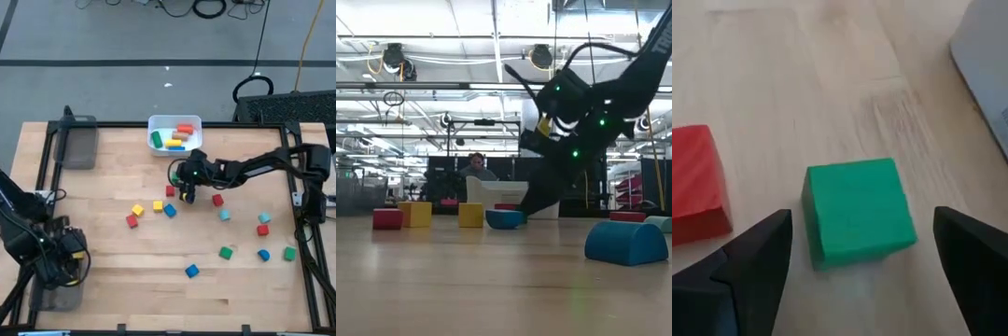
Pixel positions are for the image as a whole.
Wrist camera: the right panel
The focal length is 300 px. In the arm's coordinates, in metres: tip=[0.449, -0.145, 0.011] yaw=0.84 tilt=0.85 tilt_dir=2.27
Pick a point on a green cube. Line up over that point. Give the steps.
Green cube: pixel (858, 210)
Where the gripper would land: (859, 221)
Error right in the picture ≈ -0.005 m
Error up in the picture ≈ -0.002 m
Picture right, in the arm's axes = (cos(yaw), sin(yaw)) = (cos(0.84), sin(0.84)) = (0.667, 0.745)
Picture up, in the arm's axes = (-sin(yaw), cos(yaw)) = (-0.745, 0.667)
Move = error right × picture right + error up × picture up = -0.005 × (0.667, 0.745) + (-0.002) × (-0.745, 0.667) = (-0.002, -0.005) m
Goal = tip + move = (0.449, -0.145) + (-0.002, -0.005) = (0.447, -0.150) m
Length of the move = √((-0.002)² + (-0.005)²) = 0.005 m
Lined up already (within 0.02 m)? 0.005 < 0.02, so yes
